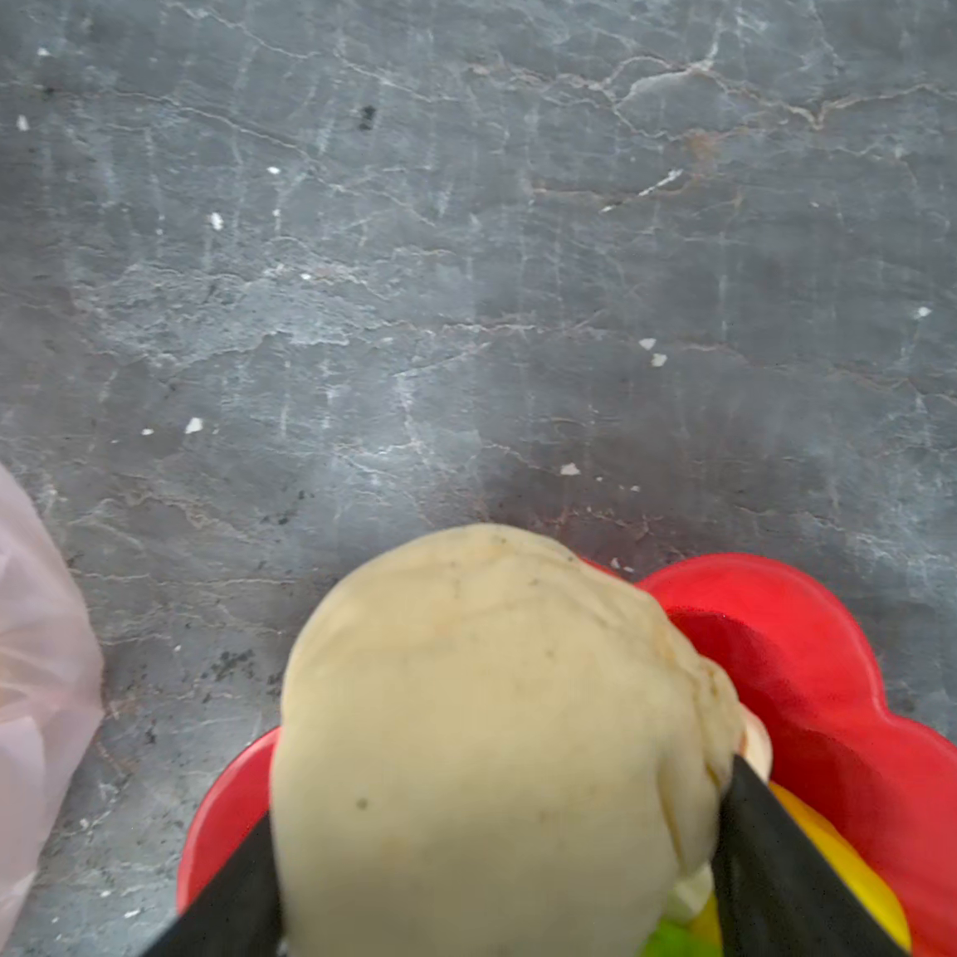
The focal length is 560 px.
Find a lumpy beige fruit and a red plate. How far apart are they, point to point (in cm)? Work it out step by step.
Lumpy beige fruit: pixel (510, 737), depth ≈ 7.1 cm
Red plate: pixel (902, 793), depth ≈ 18.2 cm
Difference across the image ≈ 14.0 cm
Depth difference = 18.2 - 7.1 = 11.1 cm
Total distance = √(difference across the image² + depth difference²) = √(14.0² + 11.1²) = 17.9 cm
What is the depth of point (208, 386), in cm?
20.1
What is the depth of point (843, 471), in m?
0.219
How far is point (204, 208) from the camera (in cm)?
20.0
